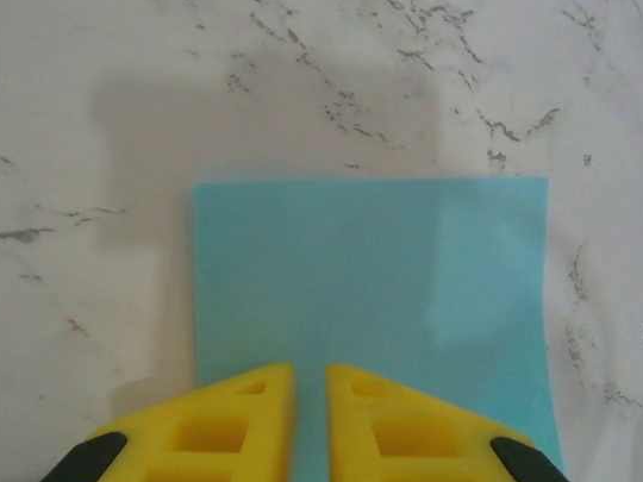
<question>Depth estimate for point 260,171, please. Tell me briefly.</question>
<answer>Point 260,171 sits 3 inches from the camera.</answer>
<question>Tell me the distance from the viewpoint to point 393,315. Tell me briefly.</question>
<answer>Point 393,315 lies at roughly 4 inches from the camera.</answer>
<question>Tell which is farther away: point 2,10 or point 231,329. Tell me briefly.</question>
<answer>In this photo, of point 2,10 and point 231,329, the more distant one is point 231,329.</answer>
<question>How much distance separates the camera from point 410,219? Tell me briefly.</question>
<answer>Along the camera's viewing axis, point 410,219 is 4 inches out.</answer>
